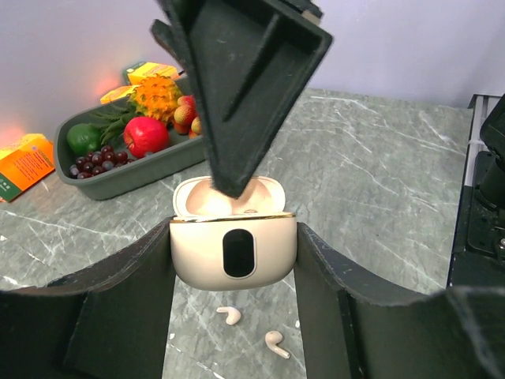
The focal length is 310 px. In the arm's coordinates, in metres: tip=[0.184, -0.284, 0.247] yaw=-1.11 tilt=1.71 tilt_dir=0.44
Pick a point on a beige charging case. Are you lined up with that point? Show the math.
Beige charging case: at (232, 244)
Spot straight below the gripper: (239, 228)
Gap right in the image ≈ 0.001 m
Gap up in the image ≈ -0.023 m
Image right, in the arm's axes = (cos(yaw), sin(yaw)) = (cos(-1.11), sin(-1.11)) = (0.445, -0.896)
Image up, in the arm's axes = (-sin(yaw), cos(yaw)) = (0.896, 0.445)
Move = gap right × image right + gap up × image up = 0.001 × (0.445, -0.896) + (-0.023) × (0.896, 0.445) = (-0.020, -0.011) m
Target = tip + move = (0.184, -0.284) + (-0.020, -0.011) = (0.164, -0.295) m
Length of the move = √((-0.020)² + (-0.011)²) = 0.023 m
Lined up (within 0.02 m)? 0.023 ≥ 0.02, so no
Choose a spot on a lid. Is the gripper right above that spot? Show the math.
Lid: at (195, 197)
Spot straight below the gripper: (239, 228)
Gap right in the image ≈ -0.018 m
Gap up in the image ≈ 0.007 m
Image right, in the arm's axes = (cos(yaw), sin(yaw)) = (cos(-1.11), sin(-1.11)) = (0.445, -0.896)
Image up, in the arm's axes = (-sin(yaw), cos(yaw)) = (0.896, 0.445)
Move = gap right × image right + gap up × image up = -0.018 × (0.445, -0.896) + 0.007 × (0.896, 0.445) = (-0.002, 0.019) m
Target = tip + move = (0.184, -0.284) + (-0.002, 0.019) = (0.182, -0.265) m
Length of the move = √((-0.002)² + 0.019²) = 0.019 m
Lined up (within 0.02 m)? 0.019 < 0.02, so yes
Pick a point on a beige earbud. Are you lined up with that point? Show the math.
Beige earbud: at (274, 337)
Spot straight below the gripper: (239, 228)
Gap right in the image ≈ 0.000 m
Gap up in the image ≈ 0.039 m (measured parallel to the ground, though from here the point appears below the landing spot)
Image right, in the arm's axes = (cos(yaw), sin(yaw)) = (cos(-1.11), sin(-1.11)) = (0.445, -0.896)
Image up, in the arm's axes = (-sin(yaw), cos(yaw)) = (0.896, 0.445)
Move = gap right × image right + gap up × image up = 0.000 × (0.445, -0.896) + 0.039 × (0.896, 0.445) = (0.035, 0.017) m
Target = tip + move = (0.184, -0.284) + (0.035, 0.017) = (0.219, -0.267) m
Length of the move = √(0.035² + 0.017²) = 0.039 m
Lined up (within 0.02 m)? 0.039 ≥ 0.02, so no
